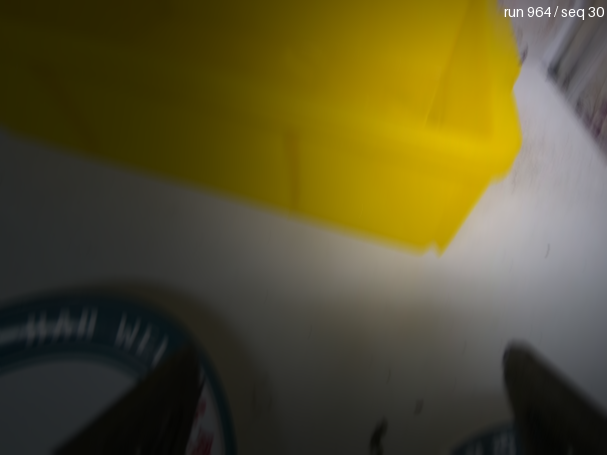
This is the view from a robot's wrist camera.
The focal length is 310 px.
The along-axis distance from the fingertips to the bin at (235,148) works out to 0.105m.
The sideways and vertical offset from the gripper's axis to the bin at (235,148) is 0.062m to the left and 0.024m up.
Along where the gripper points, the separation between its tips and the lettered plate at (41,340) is 0.040m.
